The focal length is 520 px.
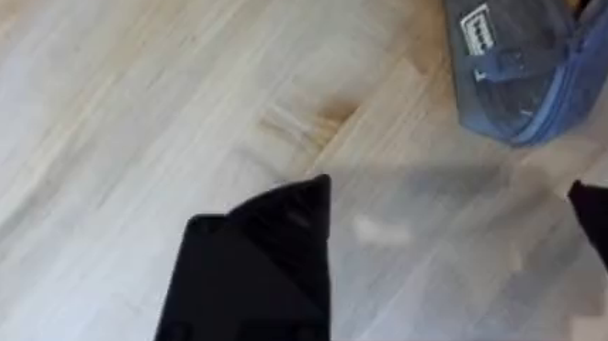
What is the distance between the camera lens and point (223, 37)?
1.153ft

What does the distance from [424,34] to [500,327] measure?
18.7cm

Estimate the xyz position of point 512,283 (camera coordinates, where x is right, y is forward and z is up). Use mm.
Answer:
(125, 303, -68)

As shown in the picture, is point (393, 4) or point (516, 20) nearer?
point (516, 20)

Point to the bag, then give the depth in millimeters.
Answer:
[508, 65], 263 millimeters

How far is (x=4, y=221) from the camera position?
36.3 cm

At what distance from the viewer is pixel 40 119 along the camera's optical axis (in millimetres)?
368

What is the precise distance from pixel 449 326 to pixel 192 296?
8.29 inches

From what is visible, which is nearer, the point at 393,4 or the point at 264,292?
the point at 264,292

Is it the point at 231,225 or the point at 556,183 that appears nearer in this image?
the point at 231,225

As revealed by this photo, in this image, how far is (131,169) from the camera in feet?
1.152

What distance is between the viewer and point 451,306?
0.307 meters

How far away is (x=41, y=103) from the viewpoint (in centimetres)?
36.9

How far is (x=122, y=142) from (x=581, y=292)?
0.305 metres

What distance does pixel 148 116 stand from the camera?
1.161ft

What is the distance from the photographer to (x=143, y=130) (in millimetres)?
353

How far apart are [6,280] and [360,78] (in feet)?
0.889

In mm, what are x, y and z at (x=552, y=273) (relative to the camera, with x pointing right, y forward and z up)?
(148, 300, -62)
